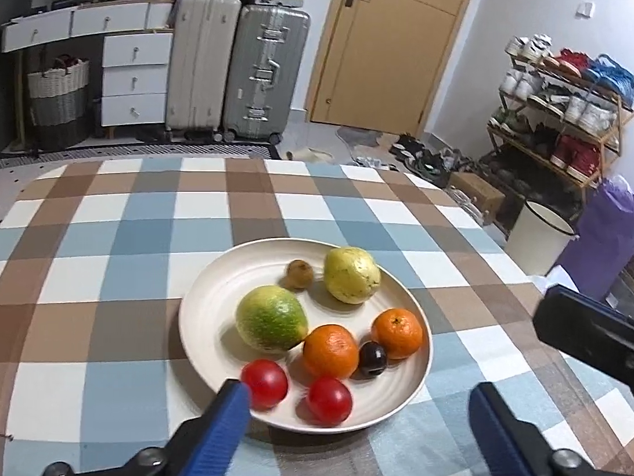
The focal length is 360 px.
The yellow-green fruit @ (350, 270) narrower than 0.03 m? nope
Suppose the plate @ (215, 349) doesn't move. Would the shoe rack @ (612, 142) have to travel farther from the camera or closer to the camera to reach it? closer
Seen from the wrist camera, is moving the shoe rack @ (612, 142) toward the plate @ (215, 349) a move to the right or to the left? left
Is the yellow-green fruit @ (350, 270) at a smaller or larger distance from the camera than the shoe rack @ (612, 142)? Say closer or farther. closer
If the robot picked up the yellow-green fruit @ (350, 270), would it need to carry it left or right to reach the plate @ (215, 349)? left
